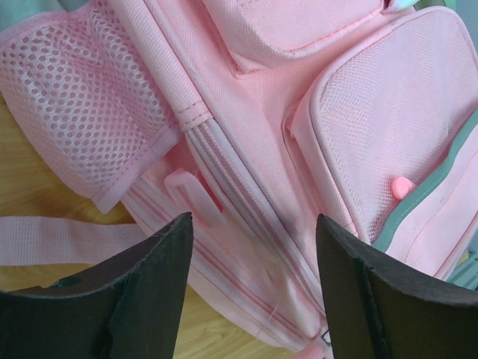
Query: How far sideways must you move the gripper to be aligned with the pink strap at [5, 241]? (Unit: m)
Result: Probably 0.132 meters left.
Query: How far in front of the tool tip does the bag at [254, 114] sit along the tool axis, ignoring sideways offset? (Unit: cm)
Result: The bag at [254, 114] is 3.4 centimeters ahead.
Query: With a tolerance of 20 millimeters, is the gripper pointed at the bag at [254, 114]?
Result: No
